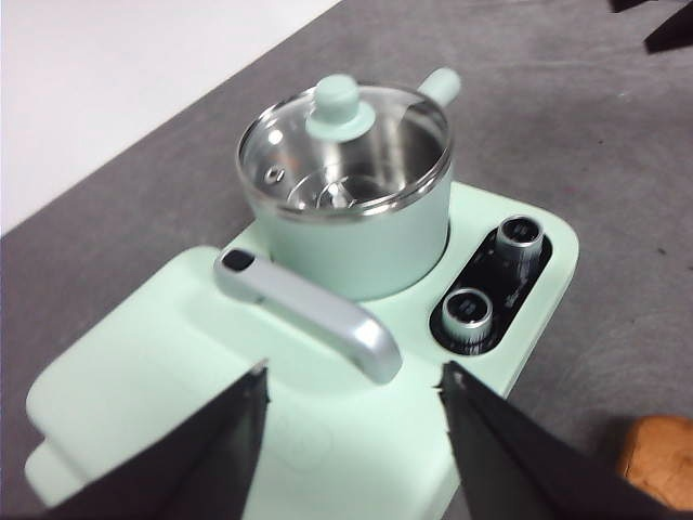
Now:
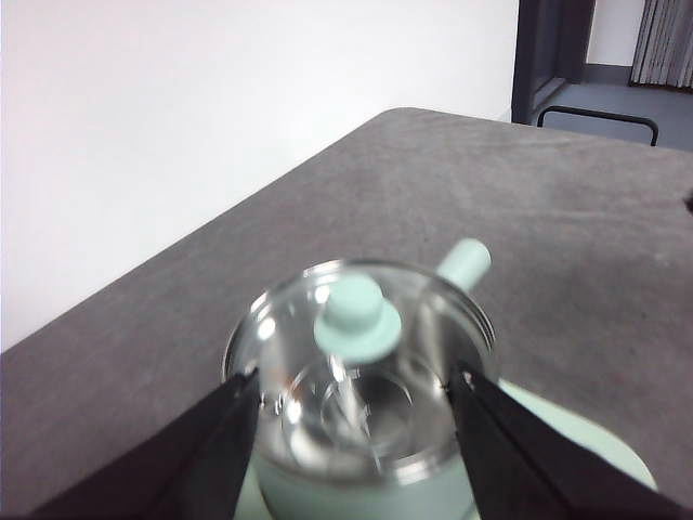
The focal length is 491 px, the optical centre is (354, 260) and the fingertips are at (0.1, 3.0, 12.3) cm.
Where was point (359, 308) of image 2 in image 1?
[339, 96]
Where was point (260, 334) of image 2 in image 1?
[270, 139]
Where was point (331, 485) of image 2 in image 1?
[325, 222]
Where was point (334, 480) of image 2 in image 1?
[327, 215]
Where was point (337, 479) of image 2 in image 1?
[329, 215]
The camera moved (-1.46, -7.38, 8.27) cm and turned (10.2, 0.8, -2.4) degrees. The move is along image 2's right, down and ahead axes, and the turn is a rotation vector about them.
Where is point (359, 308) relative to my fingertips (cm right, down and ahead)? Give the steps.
Match in image 1: (339, 96)
Lens distortion: small
Without the rotation = (339, 96) rotated by (-10.2, -0.8, 2.4) degrees = (338, 188)
Disparity in y = 188 - 308 = -120 px
Pixels from centre = 188 - 260 = -72 px
Depth = (focal length · move down - pixels from centre · move ahead) / disparity = (491 · (-7.38) - (-72) · 8.27) / (-120) = (-3623.58 - (-595.44)) / (-120) = -3028.14 / (-120) = 25.2 cm
Right of the camera = (x - centre x) · depth / focal length = (359 - 354) · 25.2 / 491 = 0.3 cm
Down from the camera = (y - centre y) · depth / focal length = (308 - 260) · 25.2 / 491 = 2.5 cm
Offset = (right, down, depth) - fingertips = (0.3, 2.5, 25.2) - (0.1, 3.0, 12.3) = (0.2, -0.5, 12.9) cm
Between the fingers? no
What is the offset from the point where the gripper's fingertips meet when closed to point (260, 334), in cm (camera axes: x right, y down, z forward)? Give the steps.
Match in image 1: (270, 139)
Lens distortion: small
Without the rotation = (270, 139) rotated by (-10.2, -0.8, 2.4) degrees = (269, 225)
Disparity in y = 225 - 334 = -109 px
Pixels from centre = 225 - 260 = -35 px
Depth = (focal length · move down - pixels from centre · move ahead) / disparity = (491 · (-7.38) - (-35) · 8.27) / (-109) = (-3623.58 - (-289.45)) / (-109) = -3334.13 / (-109) = 30.6 cm
Right of the camera = (x - centre x) · depth / focal length = (260 - 354) · 30.6 / 491 = -5.9 cm
Down from the camera = (y - centre y) · depth / focal length = (334 - 260) · 30.6 / 491 = 4.6 cm
Offset = (right, down, depth) - fingertips = (-5.9, 4.6, 30.6) - (0.1, 3.0, 12.3) = (-6.0, 1.6, 18.3) cm
Between the fingers? no
